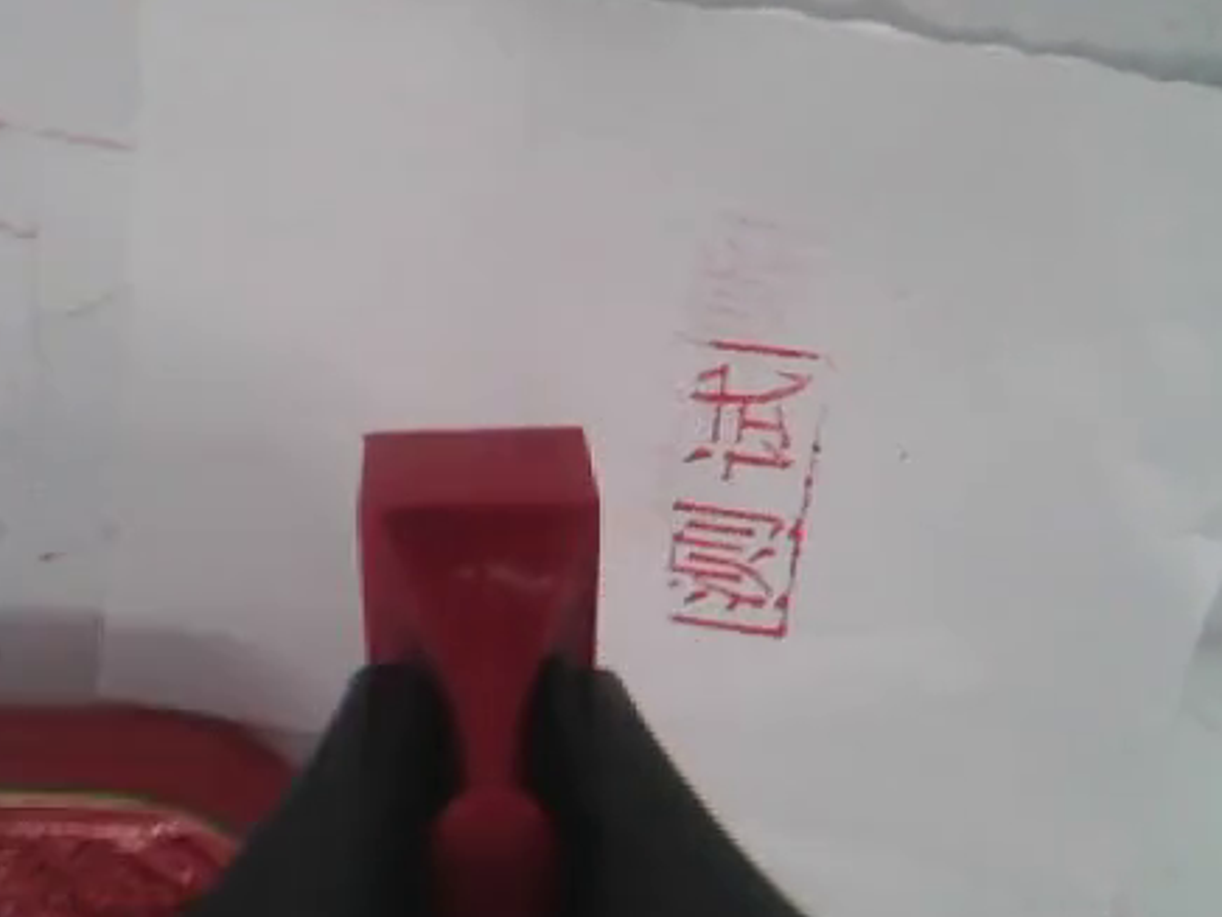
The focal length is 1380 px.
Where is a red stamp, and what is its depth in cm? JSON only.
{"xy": [755, 399], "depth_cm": 18.1}
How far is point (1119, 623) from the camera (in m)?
0.186
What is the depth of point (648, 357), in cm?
18.0
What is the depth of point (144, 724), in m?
0.196
